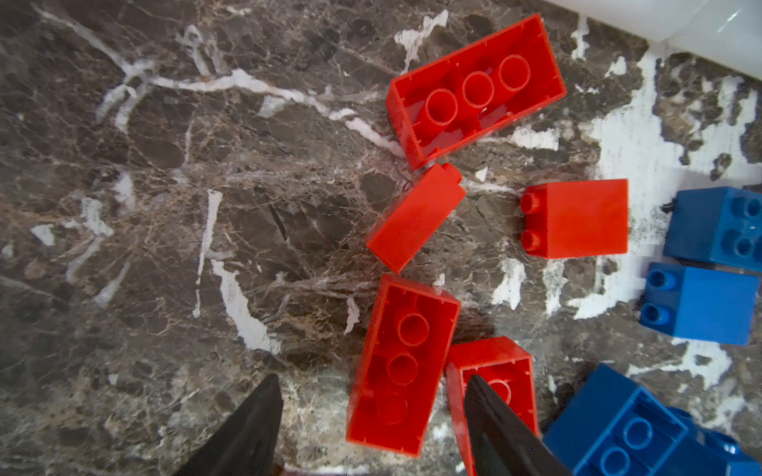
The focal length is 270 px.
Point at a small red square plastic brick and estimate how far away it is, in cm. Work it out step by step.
Pixel: (414, 319)
Endpoints: (361, 355), (440, 377)
Size in pixels = sqrt((440 - 361)^2 + (377 - 355)^2) = 82 px
True size: about 3.3 cm
Distance = focal length * true size / size in pixels = 270 * 3.3 / 82 = 10.9 cm
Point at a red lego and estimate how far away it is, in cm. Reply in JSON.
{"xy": [493, 81], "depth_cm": 10.8}
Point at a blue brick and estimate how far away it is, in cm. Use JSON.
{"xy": [615, 433], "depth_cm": 12.1}
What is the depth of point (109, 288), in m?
0.122
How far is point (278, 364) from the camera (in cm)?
12.9
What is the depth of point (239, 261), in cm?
12.5
